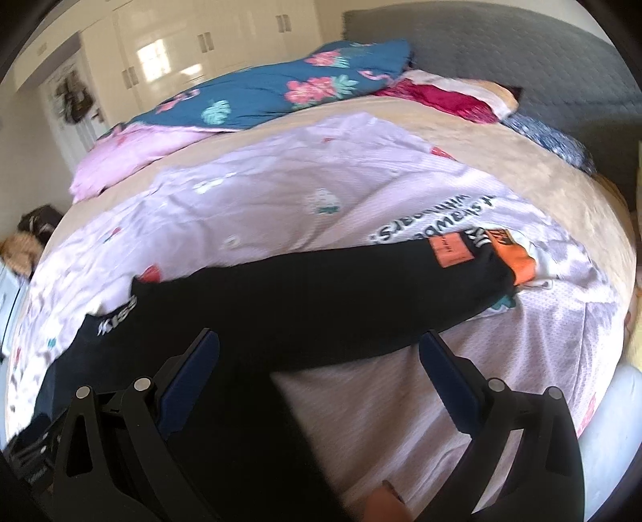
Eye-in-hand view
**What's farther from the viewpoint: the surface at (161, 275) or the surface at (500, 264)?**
The surface at (161, 275)

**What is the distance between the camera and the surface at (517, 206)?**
27.8 cm

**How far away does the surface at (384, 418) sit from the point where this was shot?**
15.4 cm

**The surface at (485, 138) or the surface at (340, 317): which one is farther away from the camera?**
The surface at (485, 138)

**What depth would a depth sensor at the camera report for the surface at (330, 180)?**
39.8 cm

